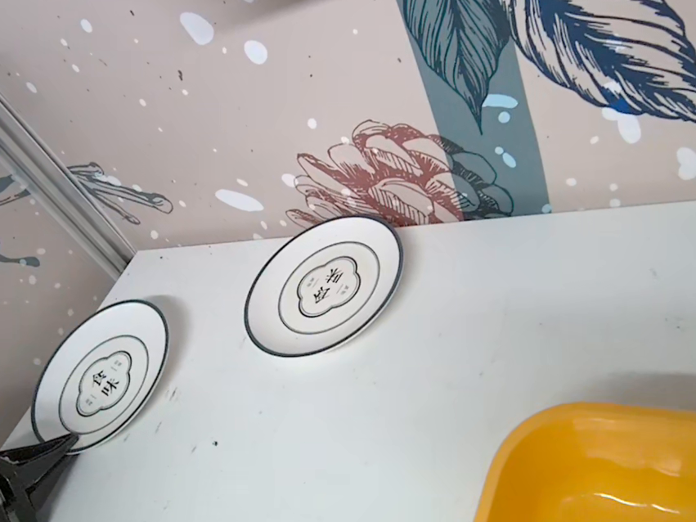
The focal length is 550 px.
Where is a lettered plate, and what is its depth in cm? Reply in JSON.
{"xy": [322, 287], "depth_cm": 57.9}
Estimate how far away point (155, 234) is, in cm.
80.3
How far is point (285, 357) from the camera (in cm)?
53.3
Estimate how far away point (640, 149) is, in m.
0.46
